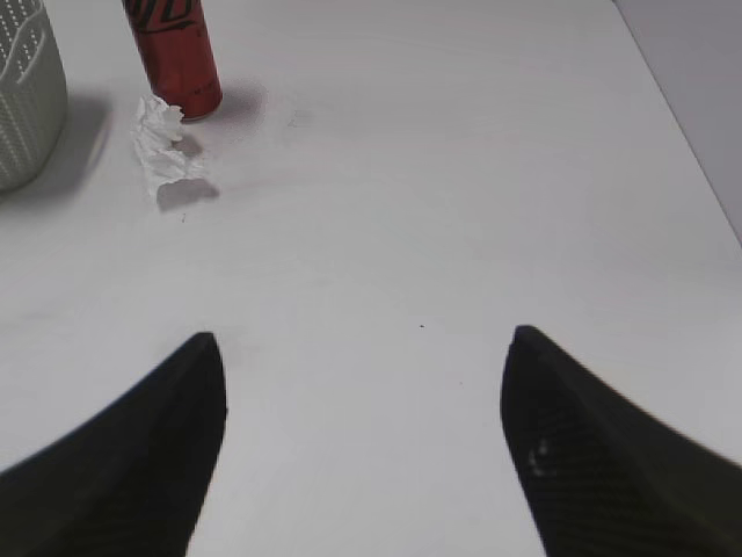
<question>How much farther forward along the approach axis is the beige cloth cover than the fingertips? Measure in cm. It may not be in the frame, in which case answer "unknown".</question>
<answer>unknown</answer>
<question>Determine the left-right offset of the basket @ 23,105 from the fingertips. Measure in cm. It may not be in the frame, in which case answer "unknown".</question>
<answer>25 cm to the left to line up with the basket @ 23,105.</answer>
